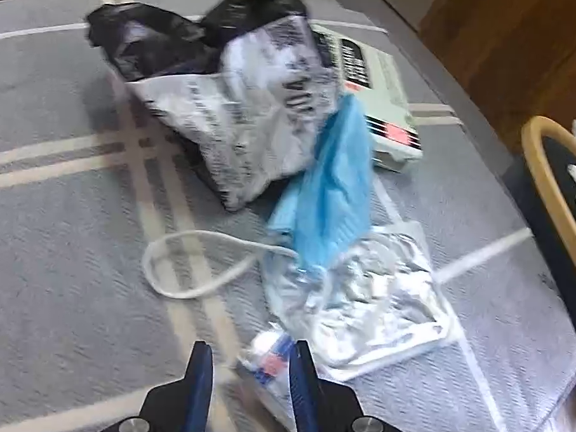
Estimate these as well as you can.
Sliding the blue face mask over to the pale green box seen at x=375, y=100 would move it in the image in this vertical direction: up.
toward the crinkled silver pouch, the camera-relative depth direction for the yellow-rimmed bin seen at x=546, y=202: closer
Toward the crinkled silver pouch, the pale green box seen at x=375, y=100 must move in the image in this vertical direction: down.
